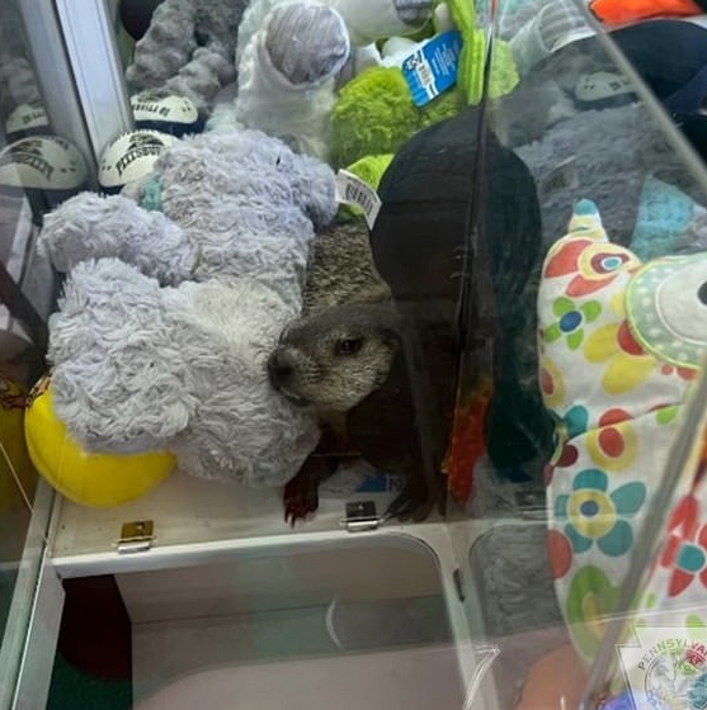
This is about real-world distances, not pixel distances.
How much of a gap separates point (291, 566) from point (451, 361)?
30 cm

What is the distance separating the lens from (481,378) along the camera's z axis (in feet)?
2.64

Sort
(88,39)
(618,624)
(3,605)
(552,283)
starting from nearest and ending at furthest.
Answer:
1. (618,624)
2. (552,283)
3. (3,605)
4. (88,39)

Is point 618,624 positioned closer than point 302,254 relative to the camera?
Yes

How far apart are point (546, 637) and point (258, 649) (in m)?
0.42

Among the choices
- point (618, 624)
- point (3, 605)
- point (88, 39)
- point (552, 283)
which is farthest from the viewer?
point (88, 39)

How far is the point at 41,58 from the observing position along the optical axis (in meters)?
1.05

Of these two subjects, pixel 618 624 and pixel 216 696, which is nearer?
pixel 618 624

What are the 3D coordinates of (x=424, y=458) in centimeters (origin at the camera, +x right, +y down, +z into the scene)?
(7, 10, 92)

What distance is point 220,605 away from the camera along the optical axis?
1006mm

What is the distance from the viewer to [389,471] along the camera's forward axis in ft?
3.05

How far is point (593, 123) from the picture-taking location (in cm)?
68

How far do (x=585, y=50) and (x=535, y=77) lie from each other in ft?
0.39

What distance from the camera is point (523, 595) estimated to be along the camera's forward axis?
2.33 ft

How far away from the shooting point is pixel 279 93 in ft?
3.54

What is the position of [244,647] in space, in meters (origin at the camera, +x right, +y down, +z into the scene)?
(-0.12, 0.32, 0.97)

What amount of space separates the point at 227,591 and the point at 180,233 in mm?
394

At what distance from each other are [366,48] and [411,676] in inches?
29.0

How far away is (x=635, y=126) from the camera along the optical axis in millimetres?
580

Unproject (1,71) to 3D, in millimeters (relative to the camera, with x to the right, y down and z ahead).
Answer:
(-411, -332, 1072)

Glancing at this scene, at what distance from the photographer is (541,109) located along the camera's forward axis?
0.78 metres

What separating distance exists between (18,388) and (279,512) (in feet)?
1.01

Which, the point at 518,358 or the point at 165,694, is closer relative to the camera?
the point at 518,358
